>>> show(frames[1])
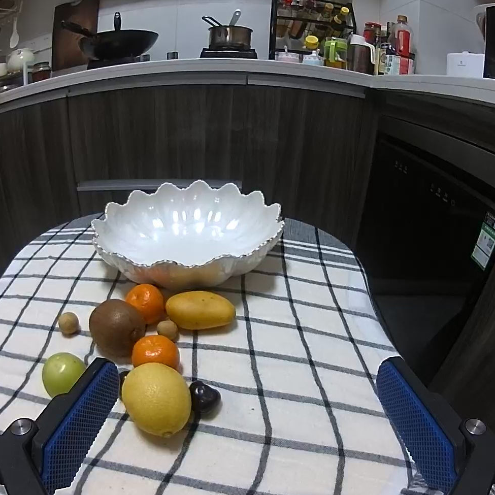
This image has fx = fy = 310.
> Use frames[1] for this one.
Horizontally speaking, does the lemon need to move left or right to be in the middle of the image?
right
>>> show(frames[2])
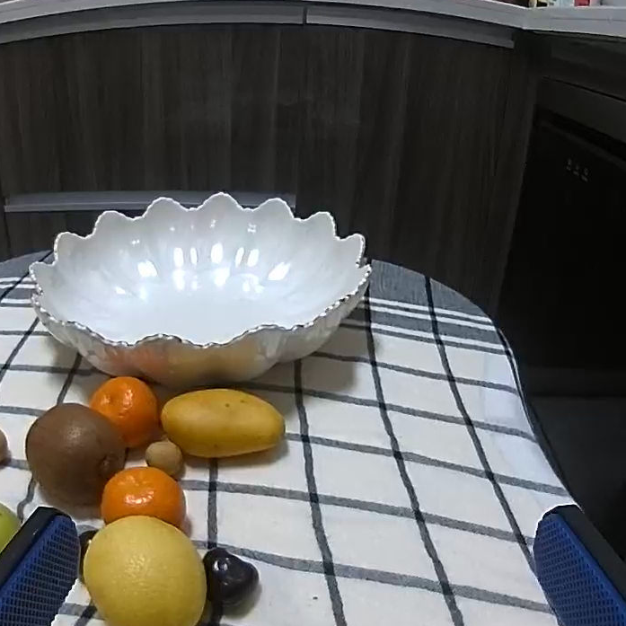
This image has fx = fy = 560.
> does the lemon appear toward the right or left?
left
